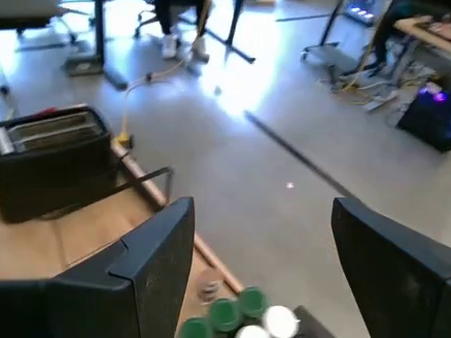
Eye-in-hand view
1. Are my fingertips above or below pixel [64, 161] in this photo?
below
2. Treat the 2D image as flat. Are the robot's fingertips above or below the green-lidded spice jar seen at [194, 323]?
above
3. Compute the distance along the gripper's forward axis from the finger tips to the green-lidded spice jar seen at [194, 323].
22.8 cm
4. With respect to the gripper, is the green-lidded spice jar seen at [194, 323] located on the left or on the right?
left
